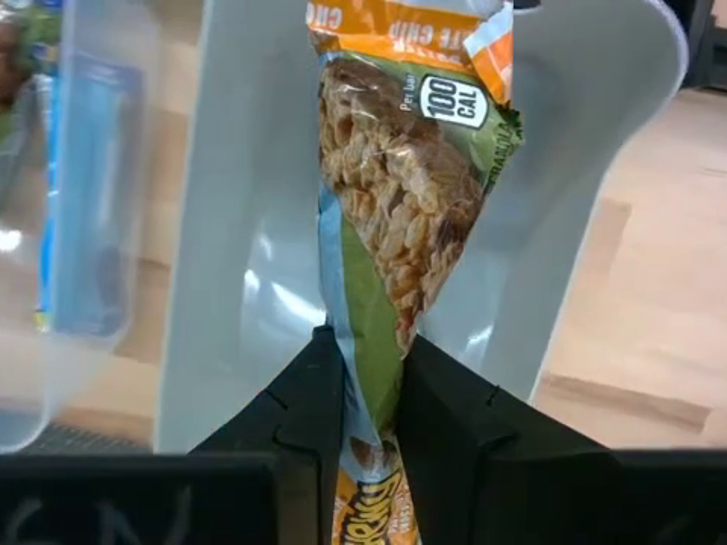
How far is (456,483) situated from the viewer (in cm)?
7.0

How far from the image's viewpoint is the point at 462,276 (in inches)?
9.28

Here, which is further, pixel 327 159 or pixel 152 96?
pixel 152 96

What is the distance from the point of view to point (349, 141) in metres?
0.080

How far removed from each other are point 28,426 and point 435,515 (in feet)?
0.921

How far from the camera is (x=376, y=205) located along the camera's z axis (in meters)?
0.081

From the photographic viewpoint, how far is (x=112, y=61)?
0.215 m

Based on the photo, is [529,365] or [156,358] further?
[156,358]

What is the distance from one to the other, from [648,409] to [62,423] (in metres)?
0.313

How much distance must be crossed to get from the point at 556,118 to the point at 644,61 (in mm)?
59

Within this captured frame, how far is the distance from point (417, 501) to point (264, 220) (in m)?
0.170

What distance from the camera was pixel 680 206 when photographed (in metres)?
0.230

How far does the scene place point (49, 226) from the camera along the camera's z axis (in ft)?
0.699

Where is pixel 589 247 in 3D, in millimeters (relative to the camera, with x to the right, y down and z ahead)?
(105, -12, 237)

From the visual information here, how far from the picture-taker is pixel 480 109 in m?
0.081

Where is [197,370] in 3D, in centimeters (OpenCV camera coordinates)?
(-7.7, 4.5, 22.4)

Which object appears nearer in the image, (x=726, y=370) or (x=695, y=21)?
(x=695, y=21)
